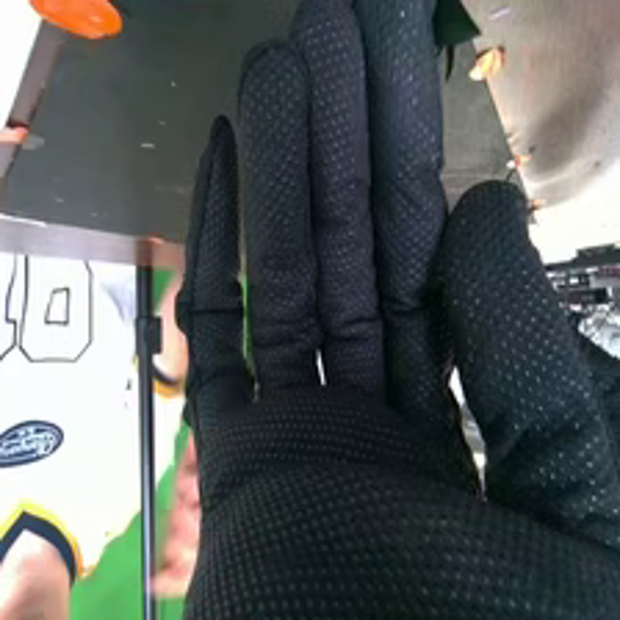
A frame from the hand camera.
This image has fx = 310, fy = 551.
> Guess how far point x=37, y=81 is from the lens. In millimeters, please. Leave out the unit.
115
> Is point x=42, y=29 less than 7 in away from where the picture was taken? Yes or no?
yes
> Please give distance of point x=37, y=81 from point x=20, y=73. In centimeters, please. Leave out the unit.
0.5
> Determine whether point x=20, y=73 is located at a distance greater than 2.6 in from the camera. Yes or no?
yes
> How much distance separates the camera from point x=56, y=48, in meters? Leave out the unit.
0.104
